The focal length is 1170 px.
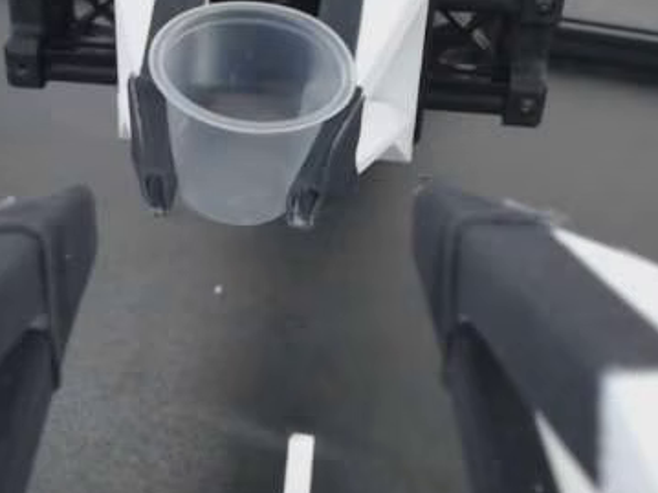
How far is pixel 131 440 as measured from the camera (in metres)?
0.430

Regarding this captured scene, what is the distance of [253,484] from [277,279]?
0.120m

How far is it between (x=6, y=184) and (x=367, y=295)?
17.6cm

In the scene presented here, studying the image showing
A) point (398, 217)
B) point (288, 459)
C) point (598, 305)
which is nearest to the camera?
point (598, 305)

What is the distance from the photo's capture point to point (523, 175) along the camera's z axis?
0.620 meters

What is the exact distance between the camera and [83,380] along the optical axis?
0.449m

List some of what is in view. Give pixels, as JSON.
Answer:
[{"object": "held cup", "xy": [253, 116]}]

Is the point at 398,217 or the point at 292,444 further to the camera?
the point at 398,217

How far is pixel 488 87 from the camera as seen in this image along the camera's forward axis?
32.7 cm

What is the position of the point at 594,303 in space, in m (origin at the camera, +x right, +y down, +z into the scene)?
(0.019, 0.004, 0.084)

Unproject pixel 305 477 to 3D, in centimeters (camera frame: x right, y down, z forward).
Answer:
(-0.9, 8.5, 43.1)

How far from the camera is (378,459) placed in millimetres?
445

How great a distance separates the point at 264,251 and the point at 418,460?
0.133 m

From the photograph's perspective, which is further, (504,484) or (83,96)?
(83,96)

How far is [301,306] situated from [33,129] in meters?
0.175

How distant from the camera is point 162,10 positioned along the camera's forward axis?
0.908 ft

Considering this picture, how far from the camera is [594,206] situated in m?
0.607

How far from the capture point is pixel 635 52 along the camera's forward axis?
72.5 cm
